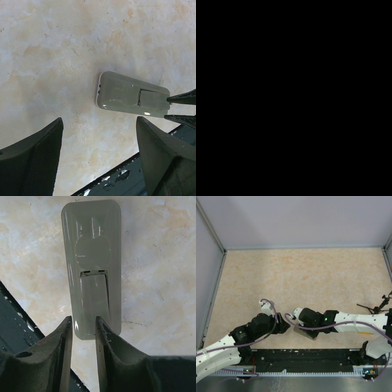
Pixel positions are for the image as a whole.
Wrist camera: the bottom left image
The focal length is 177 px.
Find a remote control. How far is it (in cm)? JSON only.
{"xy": [92, 265], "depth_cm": 15.2}
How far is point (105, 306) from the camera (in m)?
0.164
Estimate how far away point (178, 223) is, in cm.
15.7
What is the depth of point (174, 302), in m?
0.186
